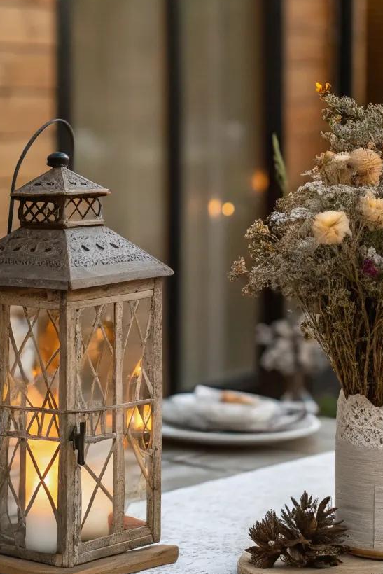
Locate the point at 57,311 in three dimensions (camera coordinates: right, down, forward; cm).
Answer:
(-14, 3, 145)

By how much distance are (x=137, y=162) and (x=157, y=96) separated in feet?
0.78

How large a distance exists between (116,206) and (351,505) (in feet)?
9.35

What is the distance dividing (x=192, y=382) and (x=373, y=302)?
3211 mm

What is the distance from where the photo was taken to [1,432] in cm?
150

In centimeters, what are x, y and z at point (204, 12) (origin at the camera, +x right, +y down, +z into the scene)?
(5, -95, 463)

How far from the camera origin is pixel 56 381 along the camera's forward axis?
4.80ft

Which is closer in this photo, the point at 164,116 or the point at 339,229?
the point at 339,229

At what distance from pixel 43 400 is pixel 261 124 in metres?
3.45

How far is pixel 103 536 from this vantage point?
4.99 ft

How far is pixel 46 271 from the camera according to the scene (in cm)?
145

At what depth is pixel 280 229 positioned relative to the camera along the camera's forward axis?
152 cm

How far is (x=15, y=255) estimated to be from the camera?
1.49m

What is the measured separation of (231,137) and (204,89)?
0.21 meters

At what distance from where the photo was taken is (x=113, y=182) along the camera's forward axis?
428cm

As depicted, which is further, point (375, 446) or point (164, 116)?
point (164, 116)

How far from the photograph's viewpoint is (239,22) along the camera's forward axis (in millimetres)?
4743

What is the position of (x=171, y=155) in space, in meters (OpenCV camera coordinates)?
(-0.07, -0.43, 4.45)

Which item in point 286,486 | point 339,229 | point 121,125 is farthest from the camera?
point 121,125

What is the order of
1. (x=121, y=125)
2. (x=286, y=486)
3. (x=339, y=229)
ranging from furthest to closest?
(x=121, y=125) > (x=286, y=486) > (x=339, y=229)

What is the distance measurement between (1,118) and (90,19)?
0.62 metres

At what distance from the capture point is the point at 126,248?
1546 mm

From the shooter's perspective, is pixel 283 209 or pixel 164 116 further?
pixel 164 116
